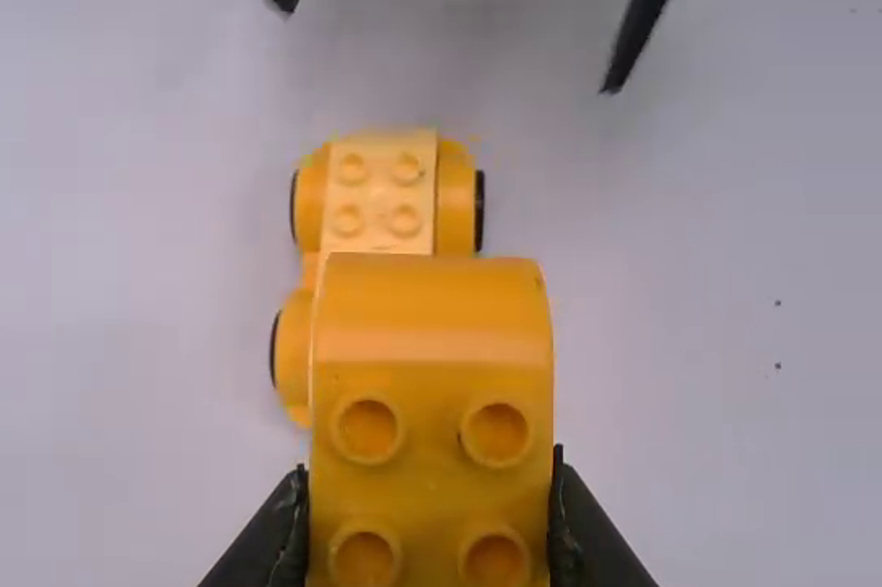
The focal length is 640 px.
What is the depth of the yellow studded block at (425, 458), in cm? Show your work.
True size ≈ 3.1 cm
Endpoints: (311, 457), (551, 460)
Size in pixels = √((551 - 311)² + (460 - 457)²) = 240 px
Depth = focal length × true size / size in pixels = 640 × 3.1 / 240 = 8.3 cm
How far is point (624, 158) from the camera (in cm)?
22.5
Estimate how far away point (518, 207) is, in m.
0.221
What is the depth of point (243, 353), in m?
0.209
